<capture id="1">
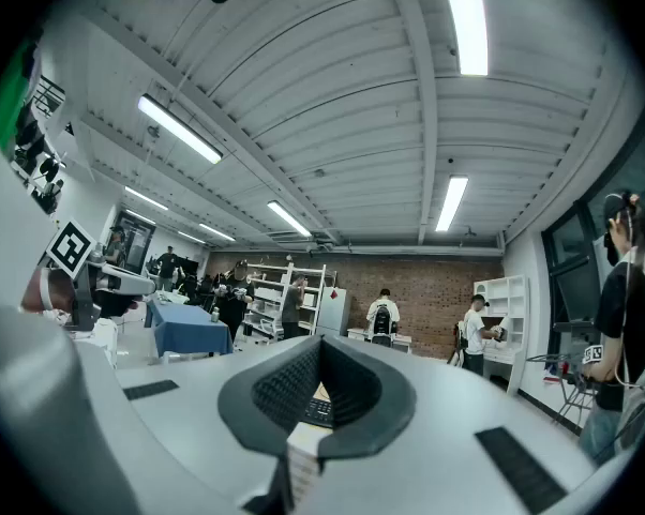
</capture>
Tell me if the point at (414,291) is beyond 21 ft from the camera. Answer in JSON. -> {"result": false}
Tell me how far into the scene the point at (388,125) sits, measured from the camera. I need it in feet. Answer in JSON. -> {"result_ft": 4.2}
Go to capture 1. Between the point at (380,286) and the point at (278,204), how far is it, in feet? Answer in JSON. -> {"result_ft": 8.9}
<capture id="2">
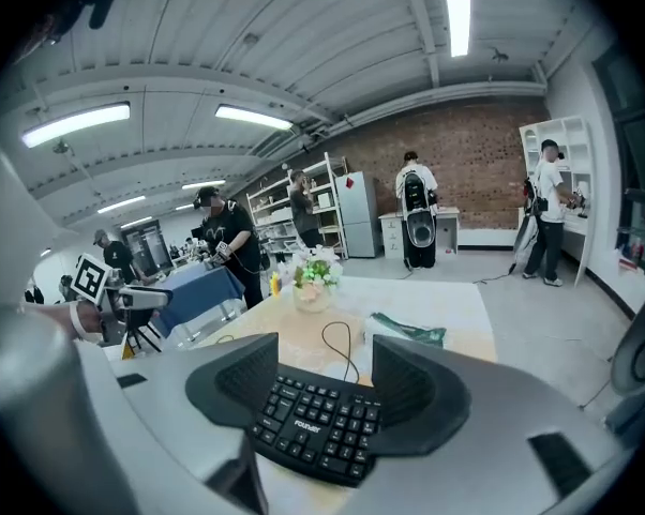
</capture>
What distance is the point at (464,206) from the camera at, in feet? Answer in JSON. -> {"result_ft": 6.8}
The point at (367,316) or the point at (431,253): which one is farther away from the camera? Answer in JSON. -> {"result": "point at (431,253)"}
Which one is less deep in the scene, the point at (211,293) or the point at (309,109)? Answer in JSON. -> {"result": "point at (211,293)"}
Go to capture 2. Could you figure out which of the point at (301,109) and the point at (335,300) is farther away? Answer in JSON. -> {"result": "point at (301,109)"}
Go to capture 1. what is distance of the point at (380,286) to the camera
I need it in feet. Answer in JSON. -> {"result_ft": 11.6}
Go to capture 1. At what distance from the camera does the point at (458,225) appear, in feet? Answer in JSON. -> {"result_ft": 8.1}
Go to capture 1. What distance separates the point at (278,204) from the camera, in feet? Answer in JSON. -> {"result_ft": 8.1}
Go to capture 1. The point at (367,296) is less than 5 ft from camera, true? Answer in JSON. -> {"result": false}
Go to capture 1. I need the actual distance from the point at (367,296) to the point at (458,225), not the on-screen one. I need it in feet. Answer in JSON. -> {"result_ft": 8.0}
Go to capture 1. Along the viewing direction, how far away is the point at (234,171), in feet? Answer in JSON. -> {"result_ft": 7.5}
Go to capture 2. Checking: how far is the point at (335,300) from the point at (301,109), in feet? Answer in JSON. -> {"result_ft": 9.4}
